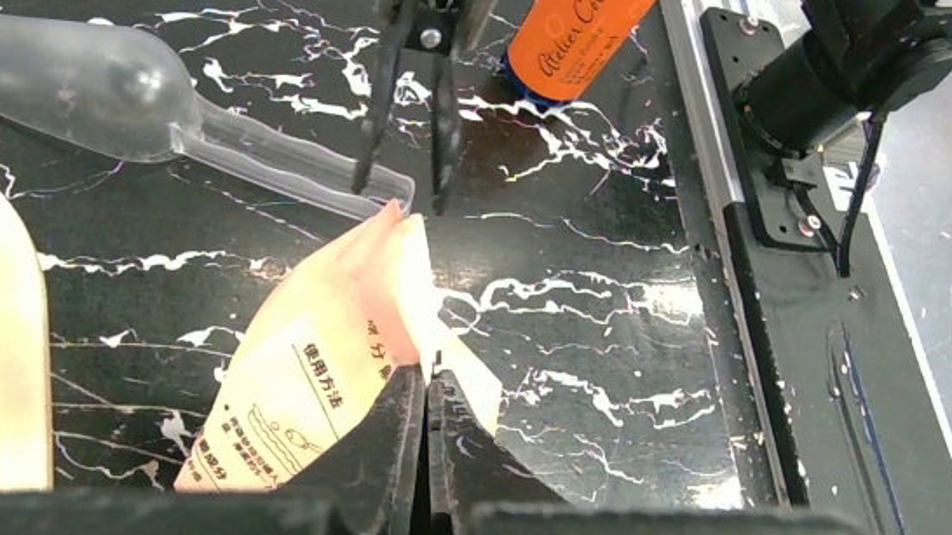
How far does the arm still need to advance before the fingertips are even with the translucent scoop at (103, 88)? The translucent scoop lies ahead of the gripper tips, along the gripper axis, by 7.2 in.
which way to nudge the arm for the translucent scoop, left or right Horizontally, the translucent scoop is offset from the gripper to the left.
